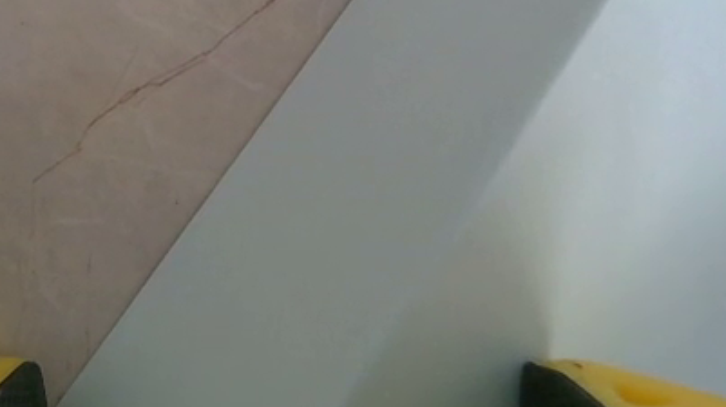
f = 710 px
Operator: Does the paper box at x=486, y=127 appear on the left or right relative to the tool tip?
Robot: right
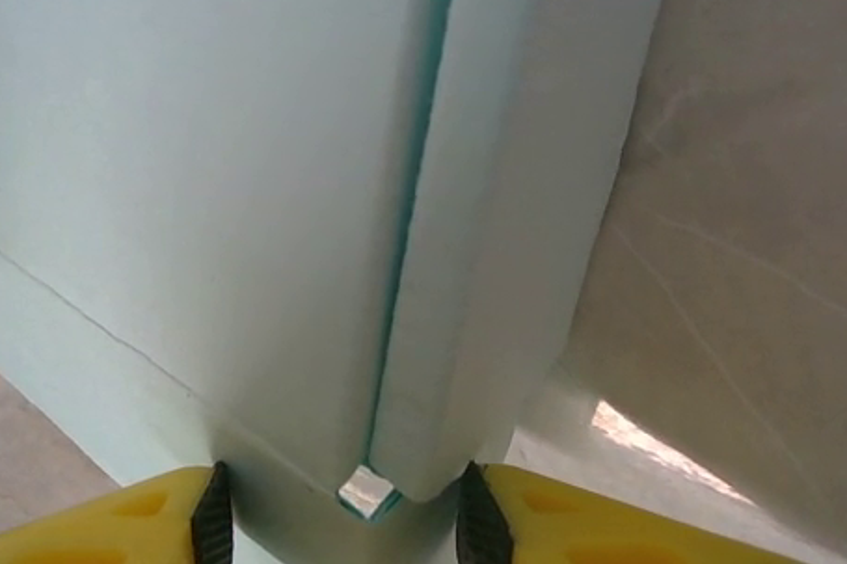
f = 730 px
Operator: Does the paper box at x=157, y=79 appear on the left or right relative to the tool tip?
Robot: left
